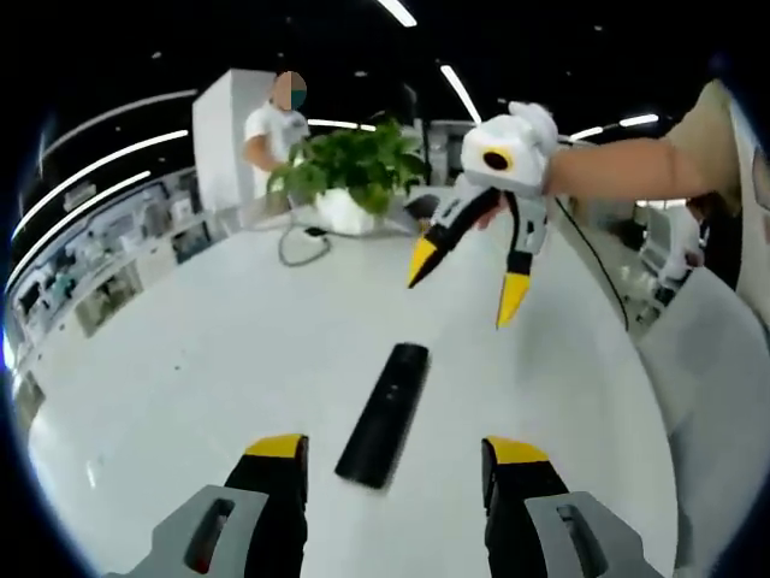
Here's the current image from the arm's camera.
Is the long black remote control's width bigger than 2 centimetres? Yes
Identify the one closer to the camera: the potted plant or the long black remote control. The long black remote control
